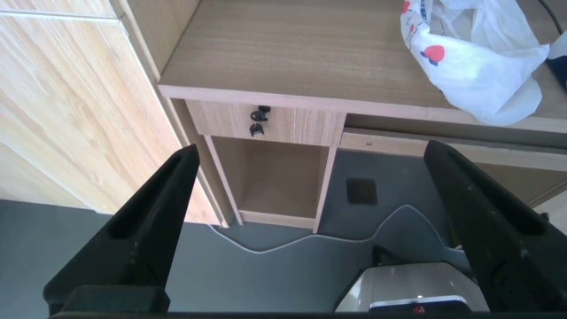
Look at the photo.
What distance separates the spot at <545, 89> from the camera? Approx. 47.8 centimetres
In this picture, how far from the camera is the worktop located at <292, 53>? Approx. 52.0 centimetres
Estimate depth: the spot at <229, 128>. Approx. 57.1 centimetres
